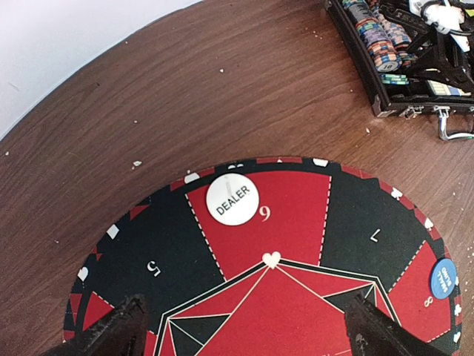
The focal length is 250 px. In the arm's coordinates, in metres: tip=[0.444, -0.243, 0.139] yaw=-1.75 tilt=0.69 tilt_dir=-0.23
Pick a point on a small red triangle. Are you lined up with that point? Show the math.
Small red triangle: at (138, 209)
Where the gripper would land if it went straight down: (242, 279)
Gap right in the picture ≈ -0.100 m
Gap up in the picture ≈ 0.061 m
Picture right, in the arm's axes = (cos(yaw), sin(yaw)) = (cos(-1.75), sin(-1.75)) = (-0.178, -0.984)
Picture up, in the arm's axes = (-sin(yaw), cos(yaw)) = (0.984, -0.178)
Move = gap right × picture right + gap up × picture up = -0.100 × (-0.178, -0.984) + 0.061 × (0.984, -0.178) = (0.078, 0.088) m
New position = tip + move = (0.444, -0.243) + (0.078, 0.088) = (0.522, -0.155) m
Distance to move = √(0.078² + 0.088²) = 0.118 m
Lined up (within 0.02 m)? 0.118 ≥ 0.02, so no
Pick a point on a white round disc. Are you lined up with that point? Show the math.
White round disc: at (232, 198)
Where the gripper would land if it went straight down: (242, 279)
Gap right in the picture ≈ -0.009 m
Gap up in the picture ≈ 0.073 m
Picture right, in the arm's axes = (cos(yaw), sin(yaw)) = (cos(-1.75), sin(-1.75)) = (-0.178, -0.984)
Picture up, in the arm's axes = (-sin(yaw), cos(yaw)) = (0.984, -0.178)
Move = gap right × picture right + gap up × picture up = -0.009 × (-0.178, -0.984) + 0.073 × (0.984, -0.178) = (0.073, -0.004) m
New position = tip + move = (0.444, -0.243) + (0.073, -0.004) = (0.517, -0.247) m
Distance to move = √(0.073² + (-0.004)²) = 0.073 m
Lined up (within 0.02 m)? 0.073 ≥ 0.02, so no
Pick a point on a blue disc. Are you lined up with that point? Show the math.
Blue disc: at (443, 274)
Where the gripper would land if it went straight down: (242, 279)
Gap right in the picture ≈ 0.236 m
Gap up in the picture ≈ -0.019 m (measured parallel to the ground, though from here the point appears above the landing spot)
Picture right, in the arm's axes = (cos(yaw), sin(yaw)) = (cos(-1.75), sin(-1.75)) = (-0.178, -0.984)
Picture up, in the arm's axes = (-sin(yaw), cos(yaw)) = (0.984, -0.178)
Move = gap right × picture right + gap up × picture up = 0.236 × (-0.178, -0.984) + (-0.019) × (0.984, -0.178) = (-0.061, -0.229) m
New position = tip + move = (0.444, -0.243) + (-0.061, -0.229) = (0.383, -0.472) m
Distance to move = √((-0.061)² + (-0.229)²) = 0.237 m
Lined up (within 0.02 m)? 0.237 ≥ 0.02, so no
